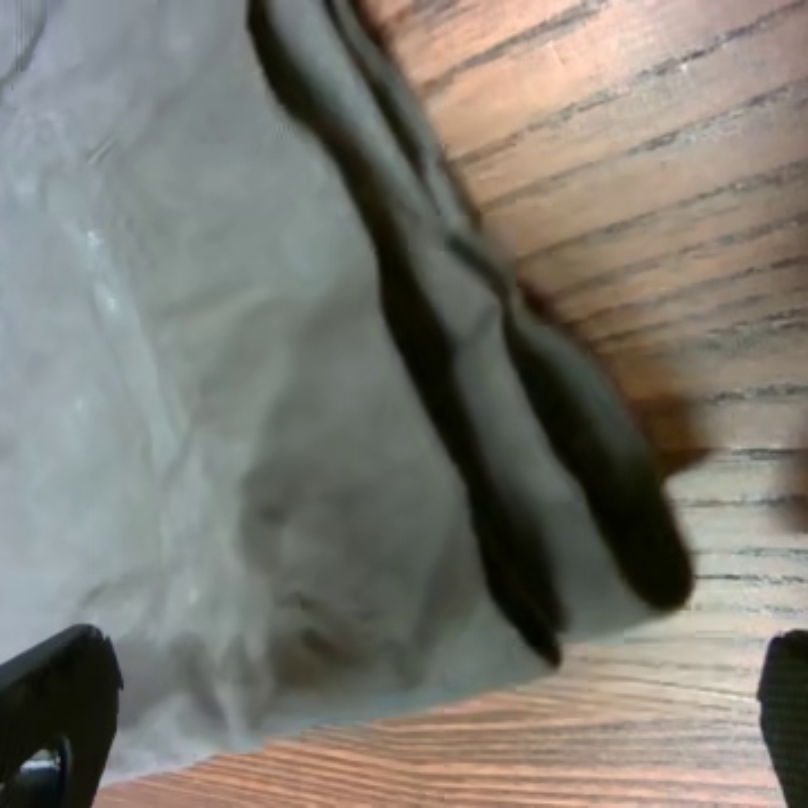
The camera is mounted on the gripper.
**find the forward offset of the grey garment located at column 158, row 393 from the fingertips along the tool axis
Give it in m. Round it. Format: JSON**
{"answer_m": 0.06}

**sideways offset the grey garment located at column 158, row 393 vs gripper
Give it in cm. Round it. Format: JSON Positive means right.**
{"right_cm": -6}

